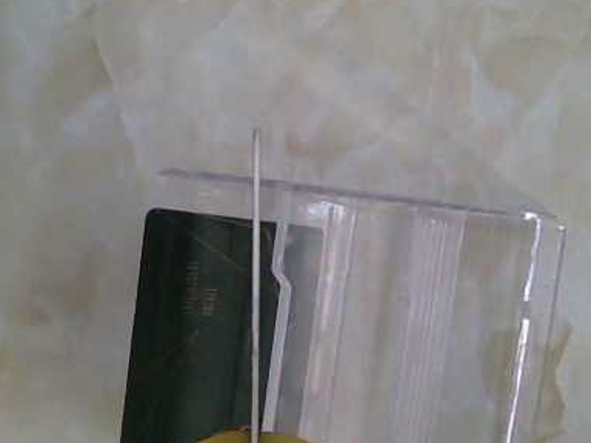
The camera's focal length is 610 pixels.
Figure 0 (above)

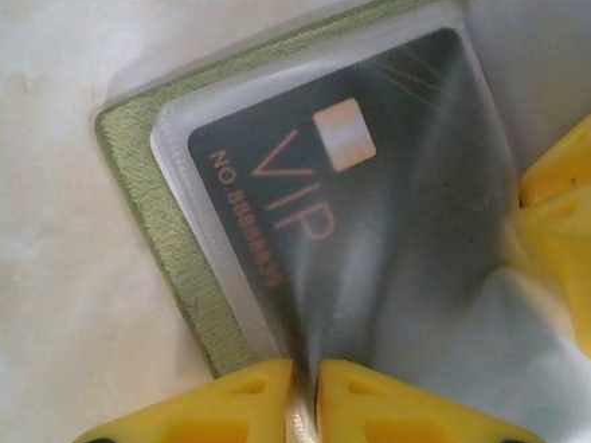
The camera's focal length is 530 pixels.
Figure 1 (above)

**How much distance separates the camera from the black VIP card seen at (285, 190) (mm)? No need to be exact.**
91

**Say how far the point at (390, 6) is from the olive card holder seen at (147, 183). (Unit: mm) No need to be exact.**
60

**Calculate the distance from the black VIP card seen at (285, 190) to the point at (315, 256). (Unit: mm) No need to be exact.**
13

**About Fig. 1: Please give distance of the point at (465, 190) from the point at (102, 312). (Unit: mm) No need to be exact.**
70

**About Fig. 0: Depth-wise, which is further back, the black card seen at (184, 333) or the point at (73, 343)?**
point at (73, 343)

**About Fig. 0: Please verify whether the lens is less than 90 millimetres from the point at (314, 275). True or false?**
False

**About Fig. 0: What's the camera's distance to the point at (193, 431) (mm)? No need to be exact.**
163

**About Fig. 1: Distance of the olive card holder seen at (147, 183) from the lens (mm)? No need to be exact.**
93

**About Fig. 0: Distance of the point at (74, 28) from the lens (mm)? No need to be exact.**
231

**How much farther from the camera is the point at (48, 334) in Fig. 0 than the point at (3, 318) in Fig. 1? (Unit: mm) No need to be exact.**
143

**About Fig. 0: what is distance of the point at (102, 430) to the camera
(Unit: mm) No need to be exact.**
227

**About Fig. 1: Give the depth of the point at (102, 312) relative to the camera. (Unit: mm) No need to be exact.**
92

